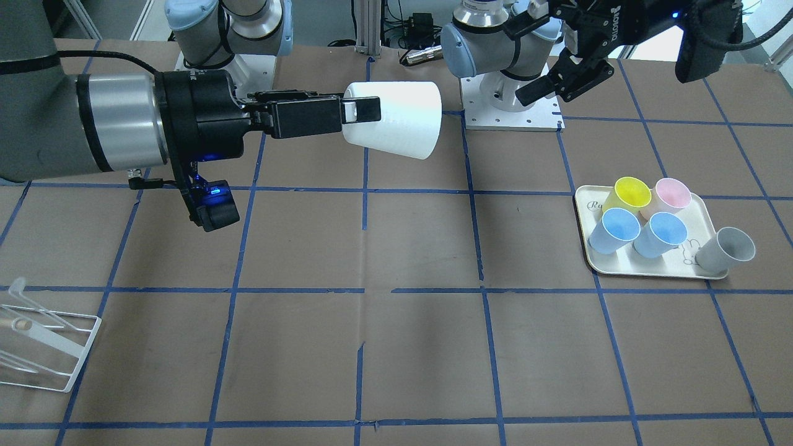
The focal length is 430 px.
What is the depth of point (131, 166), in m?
0.346
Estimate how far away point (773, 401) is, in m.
0.778
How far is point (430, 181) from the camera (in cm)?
99.2
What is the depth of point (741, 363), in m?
0.815
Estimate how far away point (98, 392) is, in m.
0.739
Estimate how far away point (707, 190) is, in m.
1.007
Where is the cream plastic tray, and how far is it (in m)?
(590, 201), 0.980 m
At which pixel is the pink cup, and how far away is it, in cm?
(668, 195), 94.4 cm
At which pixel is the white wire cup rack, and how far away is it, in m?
(16, 287), 0.657 m
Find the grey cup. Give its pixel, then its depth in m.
(728, 246), 0.884 m
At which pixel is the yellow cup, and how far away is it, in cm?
(629, 193), 93.9 cm
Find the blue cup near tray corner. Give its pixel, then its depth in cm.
(616, 226), 90.6 cm
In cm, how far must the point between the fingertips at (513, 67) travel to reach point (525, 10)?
5.5
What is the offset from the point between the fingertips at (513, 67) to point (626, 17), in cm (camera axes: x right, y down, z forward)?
10.1, -4.0, -2.2
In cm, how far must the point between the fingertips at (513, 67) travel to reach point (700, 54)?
15.7
